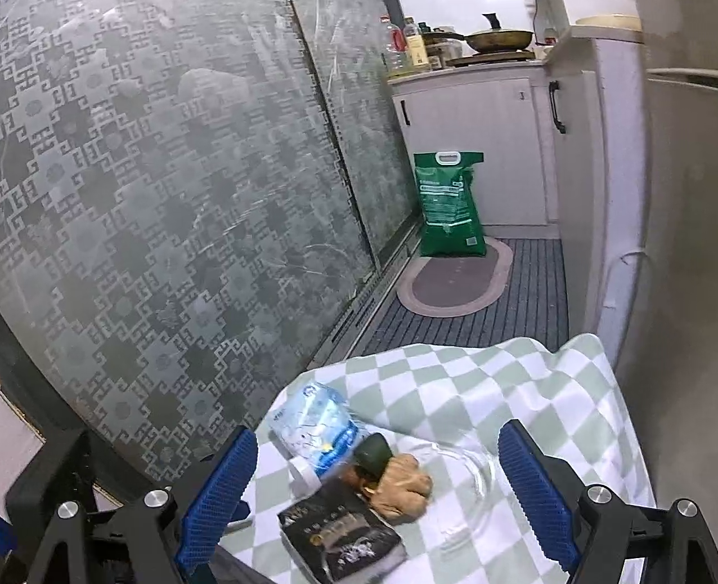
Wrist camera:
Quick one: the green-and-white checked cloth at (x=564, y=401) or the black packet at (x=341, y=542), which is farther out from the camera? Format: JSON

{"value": "green-and-white checked cloth"}

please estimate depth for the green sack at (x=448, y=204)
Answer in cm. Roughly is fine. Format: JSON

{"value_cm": 127}

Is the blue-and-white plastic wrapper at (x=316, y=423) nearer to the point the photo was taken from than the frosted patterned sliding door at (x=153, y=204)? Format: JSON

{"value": true}

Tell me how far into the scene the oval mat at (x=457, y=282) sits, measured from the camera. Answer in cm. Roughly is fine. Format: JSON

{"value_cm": 118}

